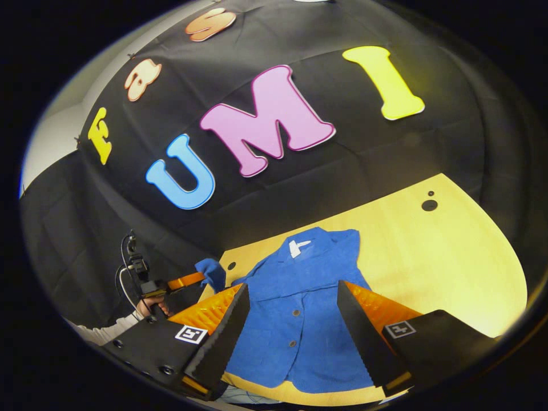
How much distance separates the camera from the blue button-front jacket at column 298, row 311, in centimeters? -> The camera is 40.5cm from the blue button-front jacket at column 298, row 311.
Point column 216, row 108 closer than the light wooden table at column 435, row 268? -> No.
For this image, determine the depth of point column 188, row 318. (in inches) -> 3.2in or so.
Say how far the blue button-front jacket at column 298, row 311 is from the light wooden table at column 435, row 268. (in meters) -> About 0.369m, straight-line.
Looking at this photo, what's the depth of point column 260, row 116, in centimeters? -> 49.1cm, roughly.
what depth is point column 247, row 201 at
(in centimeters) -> I'd estimate 73.2cm.
